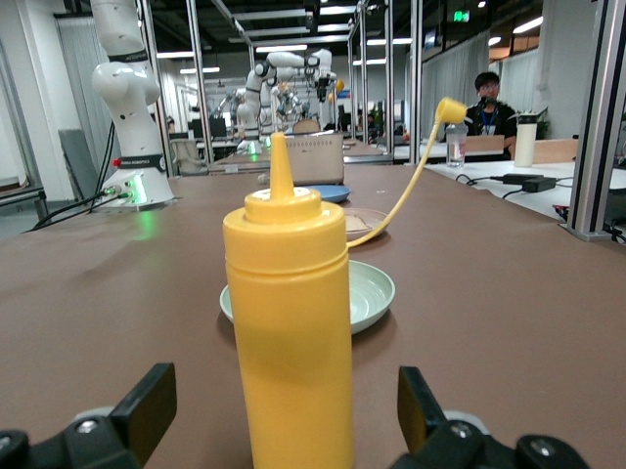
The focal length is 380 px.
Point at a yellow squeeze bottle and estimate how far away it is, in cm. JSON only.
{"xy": [286, 238], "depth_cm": 16.2}
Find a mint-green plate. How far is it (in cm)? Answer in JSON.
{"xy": [373, 287], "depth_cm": 45.4}
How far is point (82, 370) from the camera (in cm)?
34.7
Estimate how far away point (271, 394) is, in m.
0.190
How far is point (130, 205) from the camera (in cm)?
108.1
